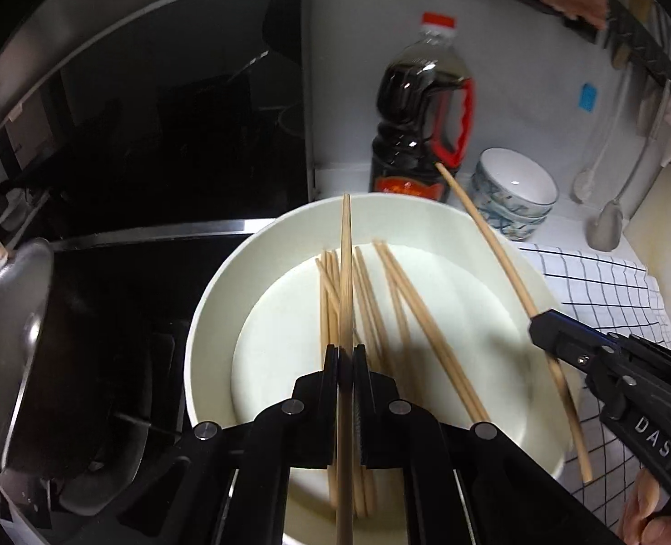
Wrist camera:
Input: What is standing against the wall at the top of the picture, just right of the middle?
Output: A bottle of dark liquid
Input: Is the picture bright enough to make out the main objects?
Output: Yes, the main objects are well lit and easy to make out, though the left side is dark.
Input: depth check: the point at x=244, y=263 vs the point at x=109, y=239, which is farther
Output: The point at x=109, y=239.
Input: What is the Euclidean distance between the wide cream-white round bowl @ x=218, y=297 and the point at x=328, y=509?
Output: About 16.9 centimeters.
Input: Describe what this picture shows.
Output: Black gripper jaws hold a wooden chopstick over a large off-white basin with more chopsticks in it, on a kitchen counter beside a stove, while a second gripper on the right holds another chopstick.
Input: Could you estimate how far the wide cream-white round bowl @ x=218, y=297 is from the camera?
Output: About 19.0 centimeters.
